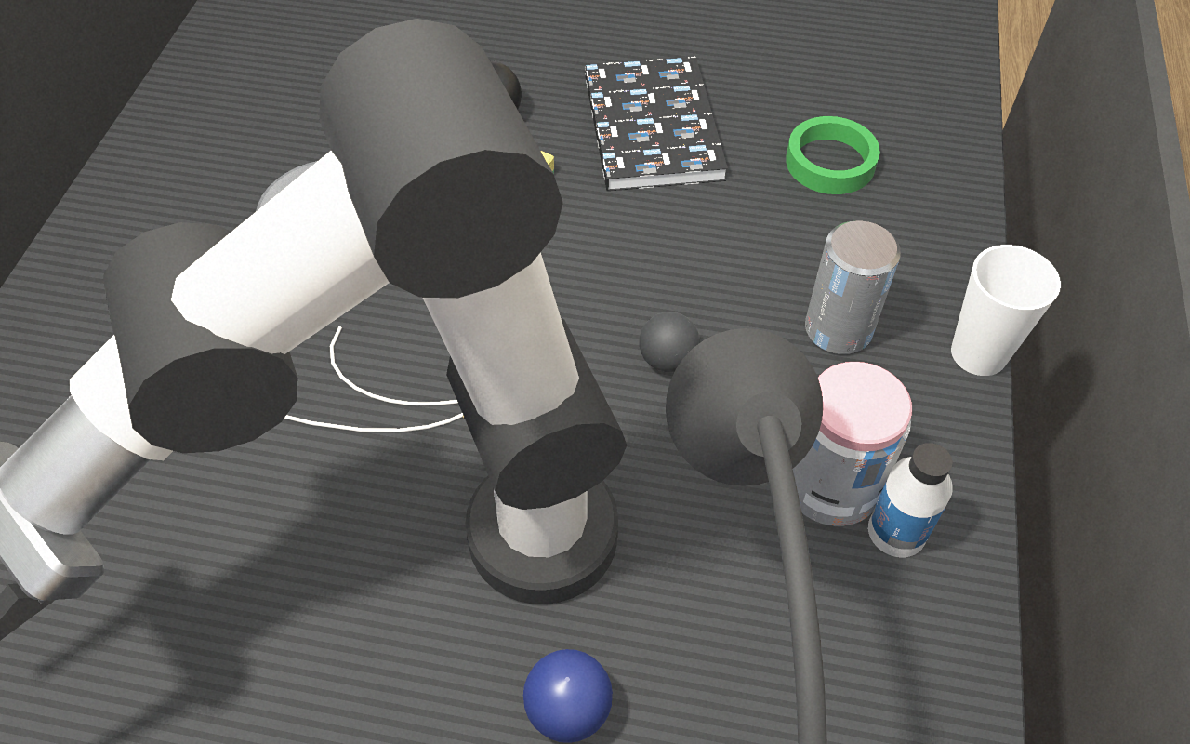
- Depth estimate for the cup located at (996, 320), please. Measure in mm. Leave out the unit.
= 956
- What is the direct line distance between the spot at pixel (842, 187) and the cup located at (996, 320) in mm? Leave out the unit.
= 272
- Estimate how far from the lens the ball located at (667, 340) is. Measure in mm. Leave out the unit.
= 987
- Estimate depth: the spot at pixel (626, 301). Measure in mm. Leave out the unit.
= 1081
